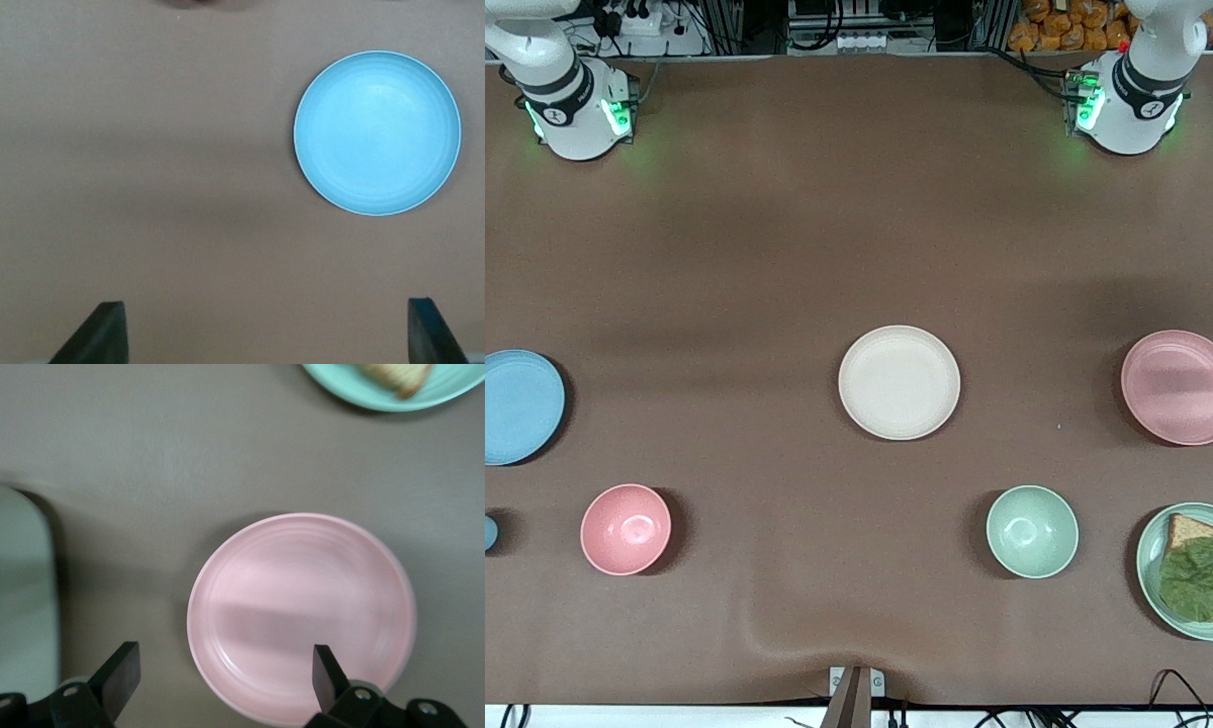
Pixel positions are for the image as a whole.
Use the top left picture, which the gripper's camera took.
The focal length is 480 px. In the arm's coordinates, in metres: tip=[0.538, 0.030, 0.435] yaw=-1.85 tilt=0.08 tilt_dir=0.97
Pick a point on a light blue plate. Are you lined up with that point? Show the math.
Light blue plate: pixel (379, 134)
Going straight down, the gripper lands at: (315, 148)
Error right in the picture ≈ 0.079 m
Error up in the picture ≈ 0.016 m
Picture right, in the arm's axes = (cos(yaw), sin(yaw)) = (cos(-1.85), sin(-1.85)) = (-0.276, -0.961)
Picture up, in the arm's axes = (-sin(yaw), cos(yaw)) = (0.961, -0.276)
Move = error right × picture right + error up × picture up = 0.079 × (-0.276, -0.961) + 0.016 × (0.961, -0.276) = (-0.006, -0.080) m
Goal = tip + move = (0.538, 0.030) + (-0.006, -0.080) = (0.532, -0.050) m
Distance to move = √((-0.006)² + (-0.080)²) = 0.080 m
Lined up (within 0.02 m)? 0.080 ≥ 0.02, so no
